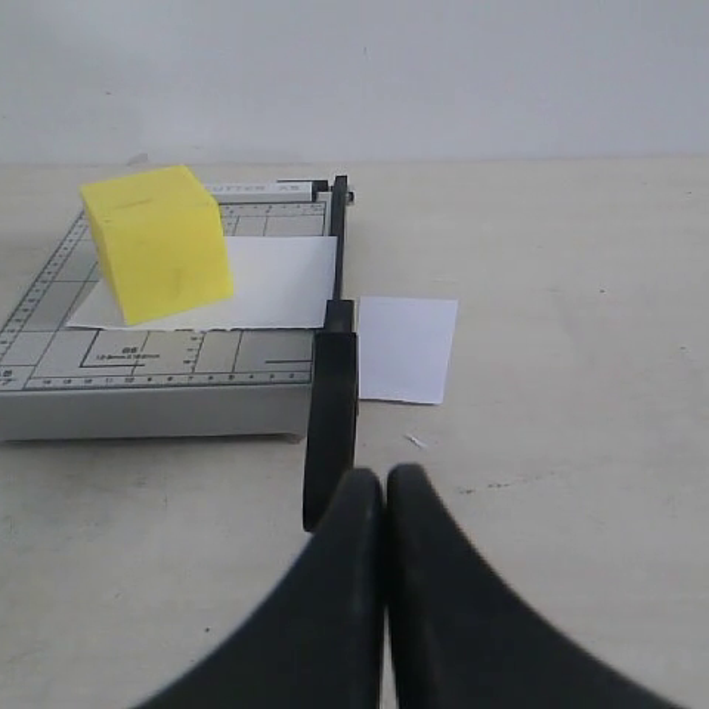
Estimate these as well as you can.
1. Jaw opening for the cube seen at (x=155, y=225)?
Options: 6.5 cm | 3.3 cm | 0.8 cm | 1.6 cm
6.5 cm
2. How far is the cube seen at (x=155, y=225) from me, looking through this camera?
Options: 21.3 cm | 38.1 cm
38.1 cm
